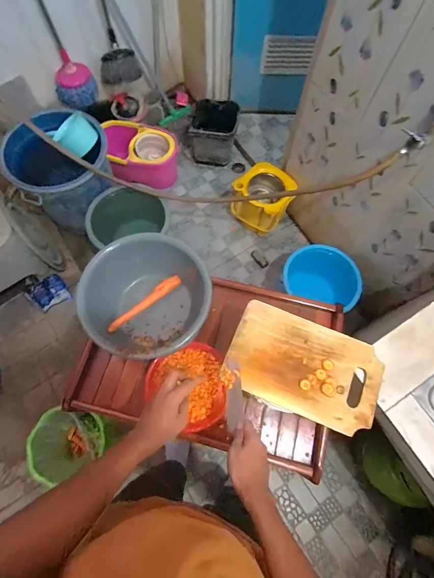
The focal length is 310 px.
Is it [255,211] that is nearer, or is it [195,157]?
[255,211]

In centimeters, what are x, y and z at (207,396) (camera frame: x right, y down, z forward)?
(-2.2, 25.7, 74.5)

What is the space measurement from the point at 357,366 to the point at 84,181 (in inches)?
48.72

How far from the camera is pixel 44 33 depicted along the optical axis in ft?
4.513

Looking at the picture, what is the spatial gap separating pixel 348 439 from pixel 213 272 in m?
0.931

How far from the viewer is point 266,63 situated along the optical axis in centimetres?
157.4

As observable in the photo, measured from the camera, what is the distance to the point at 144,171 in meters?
1.650

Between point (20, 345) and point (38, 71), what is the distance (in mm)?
1286

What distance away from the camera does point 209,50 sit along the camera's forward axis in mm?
1548

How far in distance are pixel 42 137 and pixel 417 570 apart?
215.8 centimetres

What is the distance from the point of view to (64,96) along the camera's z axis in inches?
59.11

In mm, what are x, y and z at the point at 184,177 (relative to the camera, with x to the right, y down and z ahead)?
(-189, -649, 1825)

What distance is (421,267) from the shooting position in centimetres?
105.8

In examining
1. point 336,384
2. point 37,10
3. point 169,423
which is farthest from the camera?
point 37,10

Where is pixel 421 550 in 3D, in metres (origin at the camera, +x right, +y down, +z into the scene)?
(0.707, 0.907, 1.084)

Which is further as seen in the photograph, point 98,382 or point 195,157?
point 195,157

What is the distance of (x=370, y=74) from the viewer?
2.845 feet

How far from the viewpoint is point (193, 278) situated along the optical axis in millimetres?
865

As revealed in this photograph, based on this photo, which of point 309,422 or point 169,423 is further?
point 309,422

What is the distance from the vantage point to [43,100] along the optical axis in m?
1.523

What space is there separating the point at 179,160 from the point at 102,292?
4.091 feet

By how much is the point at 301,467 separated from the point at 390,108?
0.969 m

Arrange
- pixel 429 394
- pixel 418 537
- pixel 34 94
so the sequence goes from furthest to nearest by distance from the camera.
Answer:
pixel 34 94
pixel 418 537
pixel 429 394
